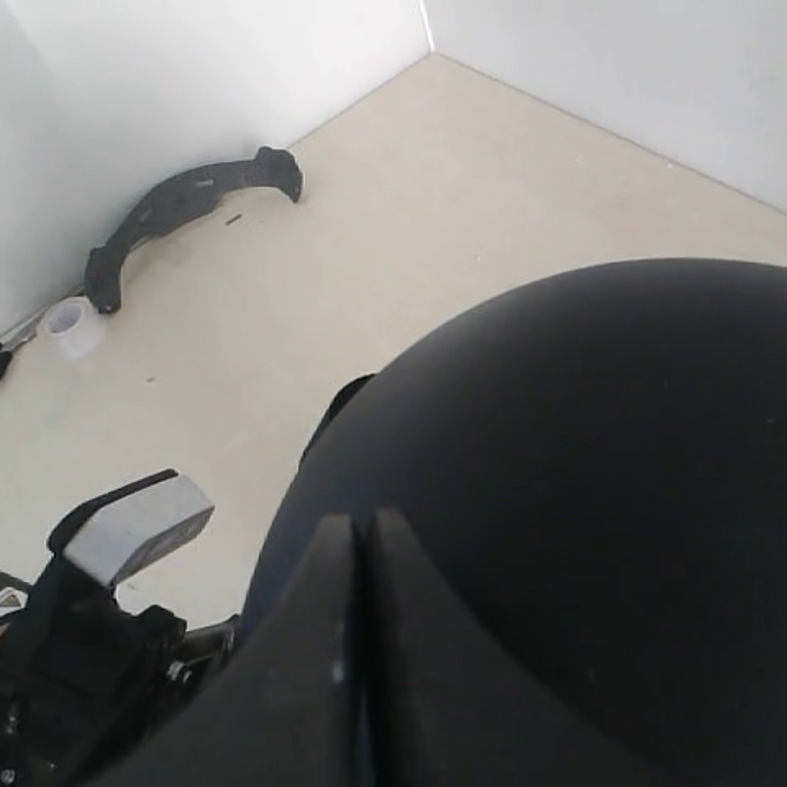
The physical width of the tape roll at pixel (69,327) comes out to 4.9 cm.
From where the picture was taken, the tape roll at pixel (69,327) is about 78.0 cm away.
